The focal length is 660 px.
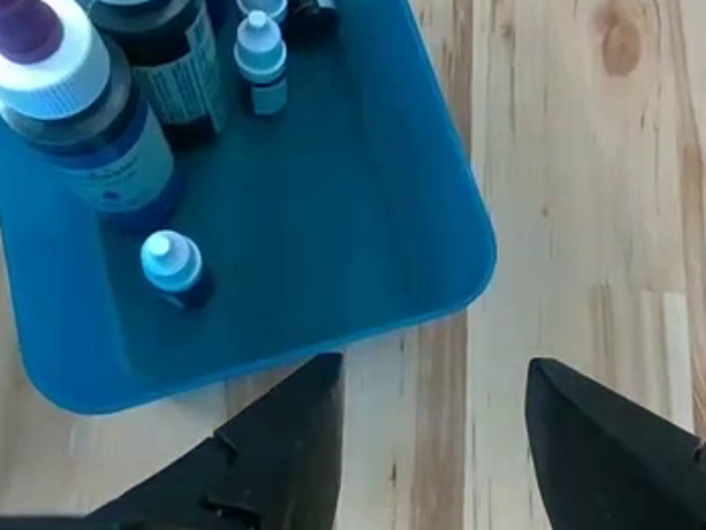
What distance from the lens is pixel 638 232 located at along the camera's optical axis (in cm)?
25.8

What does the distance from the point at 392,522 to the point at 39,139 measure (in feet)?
0.53

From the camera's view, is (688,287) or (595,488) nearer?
(595,488)

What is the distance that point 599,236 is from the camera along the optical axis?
257 millimetres

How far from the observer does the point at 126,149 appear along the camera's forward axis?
0.615 feet

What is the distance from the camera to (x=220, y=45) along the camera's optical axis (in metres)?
0.27

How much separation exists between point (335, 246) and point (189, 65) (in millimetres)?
83

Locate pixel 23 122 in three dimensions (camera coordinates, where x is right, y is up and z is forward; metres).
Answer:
(-0.081, 0.035, 0.167)

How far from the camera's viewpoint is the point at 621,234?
0.26 metres

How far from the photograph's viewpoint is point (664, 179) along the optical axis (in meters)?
0.27

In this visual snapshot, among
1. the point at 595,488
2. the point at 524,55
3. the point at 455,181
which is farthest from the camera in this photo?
the point at 524,55

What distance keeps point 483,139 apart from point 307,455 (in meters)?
0.21

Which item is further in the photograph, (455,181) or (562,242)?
(562,242)

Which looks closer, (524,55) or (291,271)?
(291,271)

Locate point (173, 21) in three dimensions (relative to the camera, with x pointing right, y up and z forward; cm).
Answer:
(-4.8, 6.6, 18.2)

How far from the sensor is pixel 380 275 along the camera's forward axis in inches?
9.74

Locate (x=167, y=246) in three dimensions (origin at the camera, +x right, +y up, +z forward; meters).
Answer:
(-0.054, 0.005, 0.196)

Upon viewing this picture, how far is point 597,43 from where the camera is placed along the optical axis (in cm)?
28.0

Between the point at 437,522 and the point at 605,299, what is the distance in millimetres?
106

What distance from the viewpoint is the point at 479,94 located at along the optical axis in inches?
10.62

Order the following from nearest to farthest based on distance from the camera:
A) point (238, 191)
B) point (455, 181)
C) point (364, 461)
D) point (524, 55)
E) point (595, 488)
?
point (595, 488) < point (455, 181) < point (364, 461) < point (238, 191) < point (524, 55)

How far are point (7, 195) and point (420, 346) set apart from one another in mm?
141

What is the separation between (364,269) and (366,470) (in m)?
0.07
